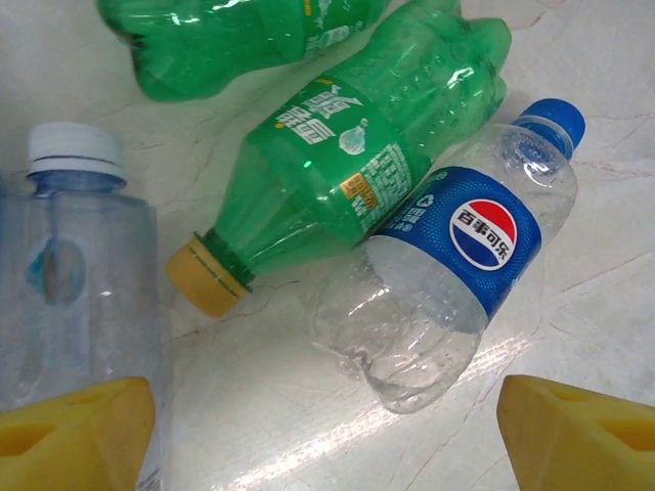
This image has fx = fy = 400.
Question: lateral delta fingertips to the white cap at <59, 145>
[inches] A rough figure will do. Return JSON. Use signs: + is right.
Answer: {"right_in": -4}

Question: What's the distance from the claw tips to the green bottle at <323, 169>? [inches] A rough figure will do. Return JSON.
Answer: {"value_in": 3}

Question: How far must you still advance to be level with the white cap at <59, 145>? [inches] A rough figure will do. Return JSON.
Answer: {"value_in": 3}

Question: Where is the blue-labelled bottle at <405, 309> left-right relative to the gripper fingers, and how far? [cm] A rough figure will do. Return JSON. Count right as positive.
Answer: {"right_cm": 3}

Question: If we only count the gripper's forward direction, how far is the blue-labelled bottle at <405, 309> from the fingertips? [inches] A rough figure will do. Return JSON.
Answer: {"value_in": 2}

